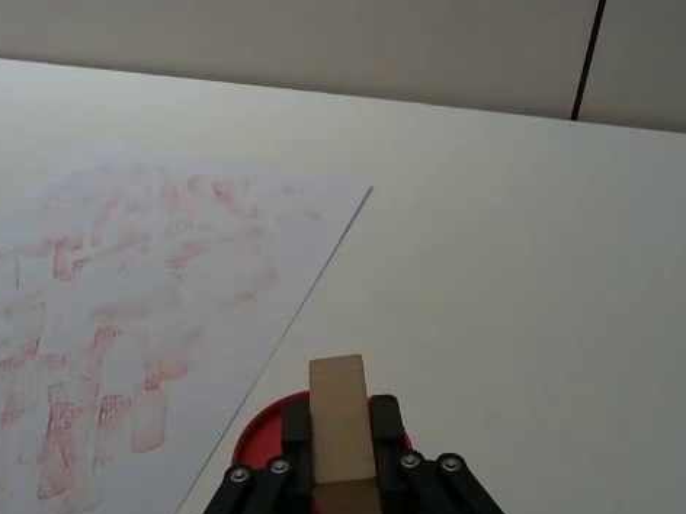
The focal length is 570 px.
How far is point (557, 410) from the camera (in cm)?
22.3
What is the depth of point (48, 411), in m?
0.226
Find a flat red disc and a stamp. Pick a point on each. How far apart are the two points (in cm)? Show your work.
Flat red disc: pixel (256, 433), depth ≈ 21.1 cm
Stamp: pixel (342, 433), depth ≈ 15.6 cm
Gap across the image ≈ 3.4 cm
Depth gap = 21.1 − 15.6 = 5.5 cm
Straight-line distance = √(gap across the image² + depth gap²) = √(3.4² + 5.5²) = 6.5 cm
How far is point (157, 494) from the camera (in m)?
0.197
